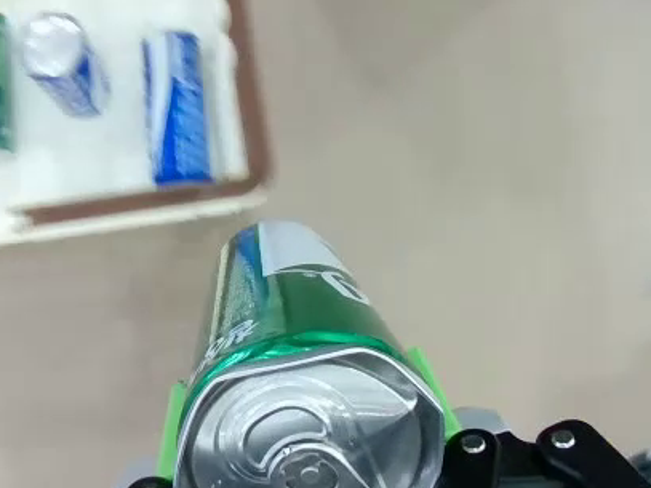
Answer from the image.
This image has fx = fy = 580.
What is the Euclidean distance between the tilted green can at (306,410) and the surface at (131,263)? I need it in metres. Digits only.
0.421
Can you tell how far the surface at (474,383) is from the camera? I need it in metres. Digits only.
0.588
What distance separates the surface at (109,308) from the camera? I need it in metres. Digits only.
0.487
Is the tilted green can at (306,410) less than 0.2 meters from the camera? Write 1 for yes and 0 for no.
1
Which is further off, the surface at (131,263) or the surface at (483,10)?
surface at (483,10)
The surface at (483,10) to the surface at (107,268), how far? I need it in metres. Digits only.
0.473
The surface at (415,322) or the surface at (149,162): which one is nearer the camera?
surface at (149,162)
